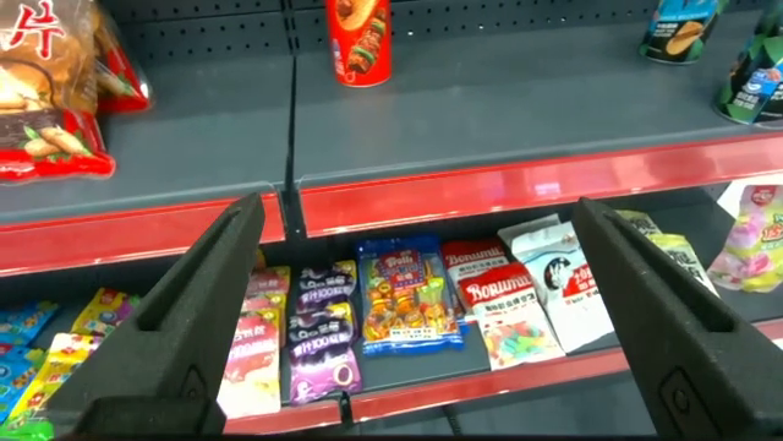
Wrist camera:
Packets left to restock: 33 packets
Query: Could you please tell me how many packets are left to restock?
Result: There are 33 packets left to restock.
Query: With the gripper opened to 9 cm, will the snack packets @ [404, 300] fit between the fingers? (yes/no)
Result: no
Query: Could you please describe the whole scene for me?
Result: Two dark shelves with red front edges hold an assortment of packaged snacks and sweets. The upper shelf has a few bags and cylindrical containers, while the lower one holds a row of colourful packets. Two dark gripper fingers reach in from the bottom of the view.
Query: please estimate depth for the snack packets @ [404, 300]
Round it.
Result: 68 cm
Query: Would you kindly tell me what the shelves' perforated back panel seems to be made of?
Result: It seems to be made of metal.
